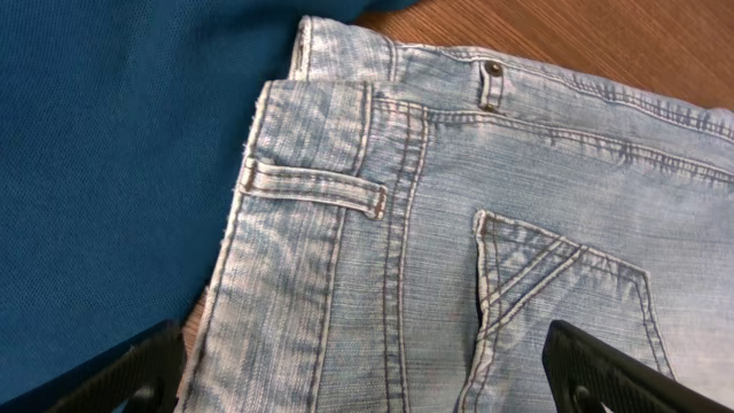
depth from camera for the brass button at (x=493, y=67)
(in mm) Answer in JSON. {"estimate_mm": 192}
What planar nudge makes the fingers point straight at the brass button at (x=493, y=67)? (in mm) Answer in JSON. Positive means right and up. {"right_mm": 66, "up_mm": 53}
